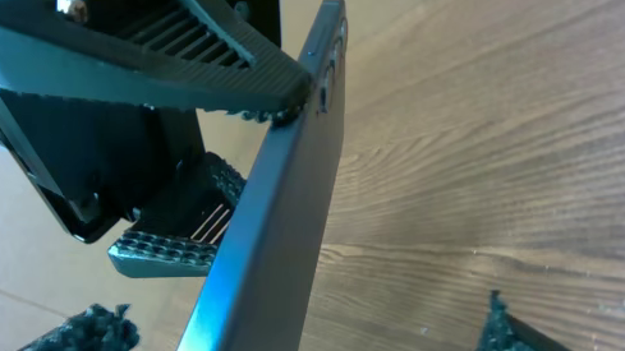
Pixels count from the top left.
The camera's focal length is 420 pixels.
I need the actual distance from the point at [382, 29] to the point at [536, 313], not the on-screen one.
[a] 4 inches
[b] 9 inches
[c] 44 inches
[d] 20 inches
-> [d] 20 inches
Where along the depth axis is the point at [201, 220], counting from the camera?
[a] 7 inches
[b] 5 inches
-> [a] 7 inches
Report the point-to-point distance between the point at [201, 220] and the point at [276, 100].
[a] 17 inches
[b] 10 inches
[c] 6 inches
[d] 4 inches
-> [d] 4 inches
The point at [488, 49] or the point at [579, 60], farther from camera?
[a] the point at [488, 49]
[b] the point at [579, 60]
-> [a] the point at [488, 49]
